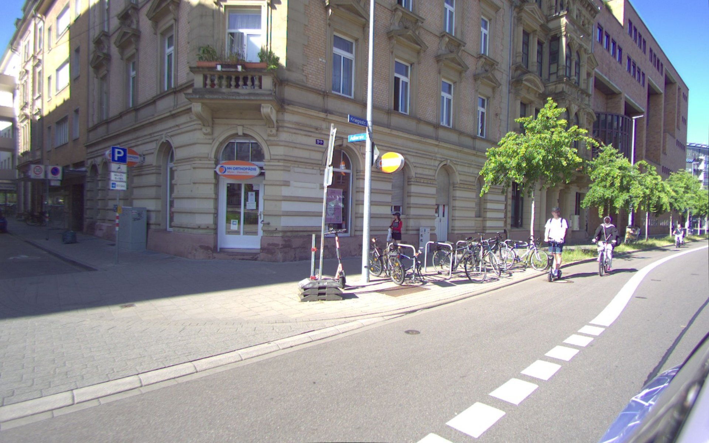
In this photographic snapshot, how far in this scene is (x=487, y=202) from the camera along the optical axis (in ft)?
61.2

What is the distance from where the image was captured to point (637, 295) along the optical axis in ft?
25.7

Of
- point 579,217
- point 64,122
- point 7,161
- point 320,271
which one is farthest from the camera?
point 7,161

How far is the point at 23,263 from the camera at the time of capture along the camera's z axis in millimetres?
10591

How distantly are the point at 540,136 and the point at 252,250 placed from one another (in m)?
11.2

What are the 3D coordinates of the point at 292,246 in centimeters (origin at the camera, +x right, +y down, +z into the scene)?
(-175, 84, 1115)

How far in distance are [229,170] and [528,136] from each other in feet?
38.1

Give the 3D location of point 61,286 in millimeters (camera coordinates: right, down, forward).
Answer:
(-5766, 1335, 7330)

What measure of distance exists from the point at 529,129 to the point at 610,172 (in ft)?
30.2

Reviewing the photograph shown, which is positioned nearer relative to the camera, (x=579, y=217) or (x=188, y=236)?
(x=188, y=236)

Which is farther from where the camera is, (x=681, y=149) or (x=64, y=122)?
(x=681, y=149)

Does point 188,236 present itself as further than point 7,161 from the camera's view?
No

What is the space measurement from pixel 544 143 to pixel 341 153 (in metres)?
8.16

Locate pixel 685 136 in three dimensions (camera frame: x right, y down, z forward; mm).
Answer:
(47170, -10951, 51561)

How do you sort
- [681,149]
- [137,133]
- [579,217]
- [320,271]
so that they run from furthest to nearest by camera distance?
[681,149], [579,217], [137,133], [320,271]

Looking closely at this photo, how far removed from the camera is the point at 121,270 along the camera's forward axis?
30.2 ft

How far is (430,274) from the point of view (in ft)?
31.7

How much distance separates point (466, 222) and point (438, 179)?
2885 millimetres

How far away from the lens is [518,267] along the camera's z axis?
11842 millimetres

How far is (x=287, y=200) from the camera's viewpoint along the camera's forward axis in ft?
36.7

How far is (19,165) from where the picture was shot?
30268mm

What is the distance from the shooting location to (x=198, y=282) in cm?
781

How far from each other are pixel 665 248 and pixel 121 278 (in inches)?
1156
